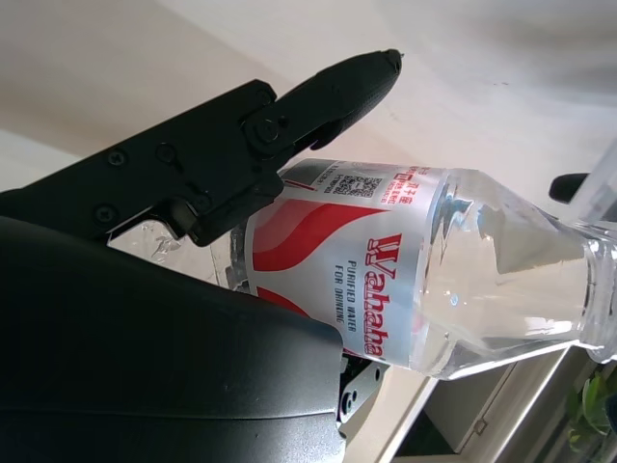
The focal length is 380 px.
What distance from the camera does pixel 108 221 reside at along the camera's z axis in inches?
2.68

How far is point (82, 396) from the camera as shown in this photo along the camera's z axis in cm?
4.9

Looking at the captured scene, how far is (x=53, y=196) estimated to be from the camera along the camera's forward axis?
6.4cm

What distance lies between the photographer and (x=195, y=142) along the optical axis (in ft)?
0.253

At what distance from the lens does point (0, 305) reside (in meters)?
0.044

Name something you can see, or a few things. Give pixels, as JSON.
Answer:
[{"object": "bottle", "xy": [453, 280]}]

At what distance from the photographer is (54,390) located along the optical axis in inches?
1.86
